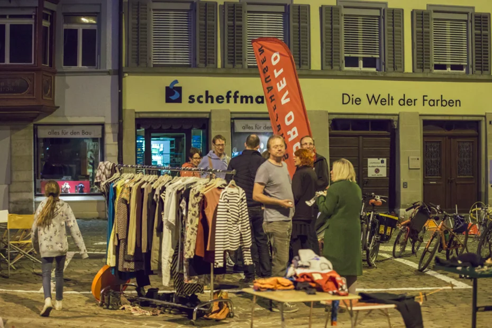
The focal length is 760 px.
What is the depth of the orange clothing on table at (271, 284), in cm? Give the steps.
Opposite edges: (253, 284), (293, 283)
Actual size ≈ 31.5 cm
Apparent size = √((293 − 253)² + (284 − 283)²) = 40 px
Depth = focal length × actual size / apparent size = 760 × 31.5 / 40 = 598.5 cm
